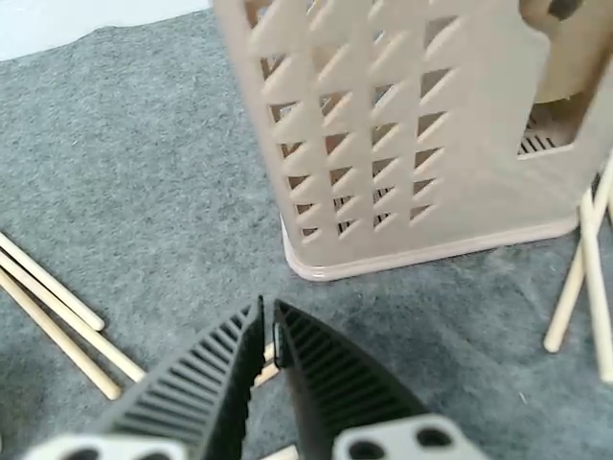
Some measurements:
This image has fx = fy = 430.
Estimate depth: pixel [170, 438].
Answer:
7.7 cm
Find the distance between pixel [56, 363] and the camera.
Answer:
20.1 cm
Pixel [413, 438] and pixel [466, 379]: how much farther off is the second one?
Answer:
9.6 cm
